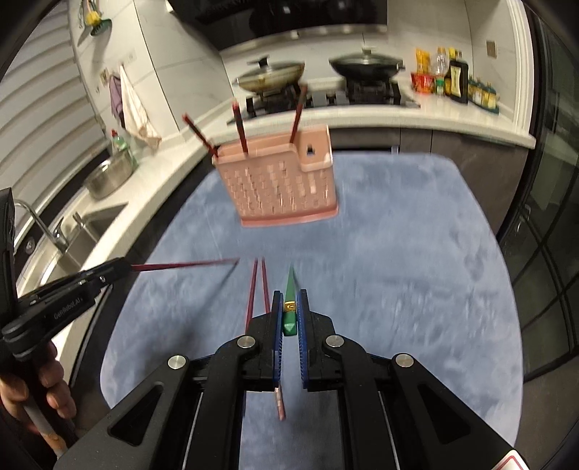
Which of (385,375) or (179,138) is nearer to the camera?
(385,375)

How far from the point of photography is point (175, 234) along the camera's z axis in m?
0.46

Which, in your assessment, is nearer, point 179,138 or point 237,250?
point 237,250

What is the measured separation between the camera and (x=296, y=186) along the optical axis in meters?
0.35

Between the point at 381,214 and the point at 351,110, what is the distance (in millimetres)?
475

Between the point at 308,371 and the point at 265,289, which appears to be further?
the point at 265,289

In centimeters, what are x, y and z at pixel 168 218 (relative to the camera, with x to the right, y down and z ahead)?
(-35.7, -7.3, 58.5)

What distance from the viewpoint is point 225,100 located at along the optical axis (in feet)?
3.40

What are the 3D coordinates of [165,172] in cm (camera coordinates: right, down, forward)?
(-39.8, -22.5, 60.6)

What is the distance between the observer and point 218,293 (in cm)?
33.7

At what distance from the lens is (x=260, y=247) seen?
381 mm

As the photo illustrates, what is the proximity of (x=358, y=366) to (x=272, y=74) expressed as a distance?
95.5 cm

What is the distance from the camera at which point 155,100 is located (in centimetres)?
63.4

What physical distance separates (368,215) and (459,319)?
0.23 metres

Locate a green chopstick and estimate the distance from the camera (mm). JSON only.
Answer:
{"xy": [290, 310], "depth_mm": 119}

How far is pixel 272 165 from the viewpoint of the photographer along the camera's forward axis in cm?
32.0

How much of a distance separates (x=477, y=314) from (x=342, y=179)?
367mm

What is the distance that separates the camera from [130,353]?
0.28 metres
